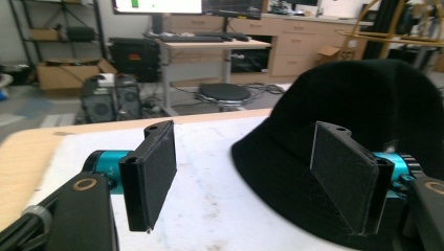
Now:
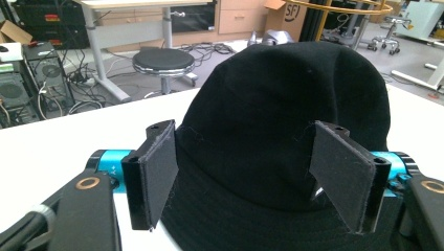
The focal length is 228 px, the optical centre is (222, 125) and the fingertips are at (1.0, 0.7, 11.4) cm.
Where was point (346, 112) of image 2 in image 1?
[405, 115]
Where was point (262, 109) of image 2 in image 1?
[335, 102]
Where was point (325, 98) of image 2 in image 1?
[387, 98]
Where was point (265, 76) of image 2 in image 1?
[339, 79]
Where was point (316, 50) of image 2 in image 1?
[380, 62]
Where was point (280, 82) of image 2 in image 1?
[350, 83]
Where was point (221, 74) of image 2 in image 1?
[305, 79]
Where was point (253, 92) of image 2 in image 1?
[329, 90]
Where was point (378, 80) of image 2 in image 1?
[434, 89]
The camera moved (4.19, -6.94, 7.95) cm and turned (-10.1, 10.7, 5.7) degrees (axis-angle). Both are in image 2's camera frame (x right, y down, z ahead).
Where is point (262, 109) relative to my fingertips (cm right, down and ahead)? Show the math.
Match in image 1: (335, 102)
Lens distortion: small
Corrected for the turn = (335, 102) rotated by (10.1, -10.7, -5.7) degrees = (284, 54)
Parallax in y = 54 - 109 = -55 px
Pixels from centre = 54 - 125 = -71 px
Depth = (focal length · move down - pixels from centre · move ahead) / parallax = (228 · (-6.94) - (-71) · 7.95) / (-55) = (-1582.32 - (-564.45)) / (-55) = -1017.87 / (-55) = 18.5 cm
Right of the camera = (x - centre x) · depth / focal length = (262 - 222) · 18.5 / 228 = 3.2 cm
Down from the camera = (y - centre y) · depth / focal length = (109 - 125) · 18.5 / 228 = -1.3 cm
From the fingertips = (right, down, depth) - fingertips = (3.2, -1.3, 18.5) - (1.0, 0.7, 11.4) = (2.2, -2.0, 7.1) cm
Between the fingers? no
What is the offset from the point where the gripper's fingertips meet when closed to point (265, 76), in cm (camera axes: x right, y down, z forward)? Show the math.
Match in image 1: (339, 79)
Lens distortion: small
Corrected for the turn = (339, 79) rotated by (10.1, -10.7, -5.7) degrees = (287, 31)
Parallax in y = 31 - 76 = -45 px
Pixels from centre = 31 - 125 = -94 px
Depth = (focal length · move down - pixels from centre · move ahead) / parallax = (228 · (-6.94) - (-94) · 7.95) / (-45) = (-1582.32 - (-747.3)) / (-45) = -835.02 / (-45) = 18.6 cm
Right of the camera = (x - centre x) · depth / focal length = (265 - 222) · 18.6 / 228 = 3.5 cm
Down from the camera = (y - centre y) · depth / focal length = (76 - 125) · 18.6 / 228 = -4.0 cm
From the fingertips = (right, down, depth) - fingertips = (3.5, -4.0, 18.6) - (1.0, 0.7, 11.4) = (2.5, -4.7, 7.2) cm
Between the fingers? no
